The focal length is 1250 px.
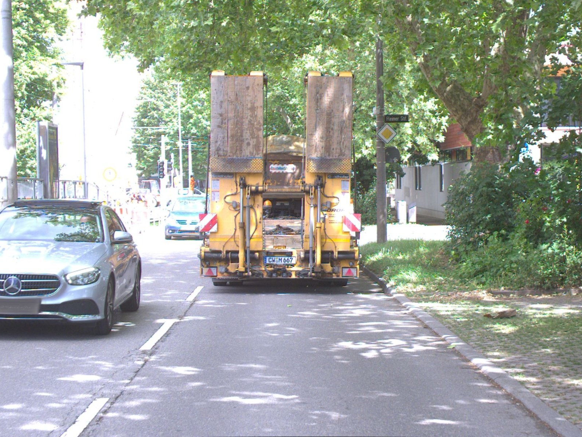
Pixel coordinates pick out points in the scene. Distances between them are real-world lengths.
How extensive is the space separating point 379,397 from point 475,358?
8.17ft

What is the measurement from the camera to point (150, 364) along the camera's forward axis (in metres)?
11.8

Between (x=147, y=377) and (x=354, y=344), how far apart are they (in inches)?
126

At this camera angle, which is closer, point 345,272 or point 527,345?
point 527,345

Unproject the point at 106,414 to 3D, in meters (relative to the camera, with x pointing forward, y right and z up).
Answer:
(9.12, -1.35, -1.42)

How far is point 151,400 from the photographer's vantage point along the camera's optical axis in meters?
9.67

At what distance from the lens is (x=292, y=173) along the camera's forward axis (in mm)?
30393

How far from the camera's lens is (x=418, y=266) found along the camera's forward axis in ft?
71.7

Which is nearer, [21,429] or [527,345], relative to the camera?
[21,429]

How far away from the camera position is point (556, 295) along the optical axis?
1841cm

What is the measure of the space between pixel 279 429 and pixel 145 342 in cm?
534

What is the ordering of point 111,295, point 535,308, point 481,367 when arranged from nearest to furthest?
point 481,367 < point 111,295 < point 535,308

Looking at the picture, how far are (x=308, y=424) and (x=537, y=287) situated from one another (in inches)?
405

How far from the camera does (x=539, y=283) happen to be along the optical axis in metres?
18.6

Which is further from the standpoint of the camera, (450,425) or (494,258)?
(494,258)

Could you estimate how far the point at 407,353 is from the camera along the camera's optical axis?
1273cm

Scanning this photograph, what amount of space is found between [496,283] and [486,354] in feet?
22.8

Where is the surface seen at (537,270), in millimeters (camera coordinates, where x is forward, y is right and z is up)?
(18606, 3688, -771)

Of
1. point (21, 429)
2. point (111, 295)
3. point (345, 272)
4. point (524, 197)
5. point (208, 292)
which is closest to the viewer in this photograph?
point (21, 429)

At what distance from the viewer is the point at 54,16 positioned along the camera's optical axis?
257ft

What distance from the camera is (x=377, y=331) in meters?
15.0

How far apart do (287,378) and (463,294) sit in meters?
8.26

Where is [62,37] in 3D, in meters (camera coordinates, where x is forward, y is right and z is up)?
(77.52, -14.17, 11.17)
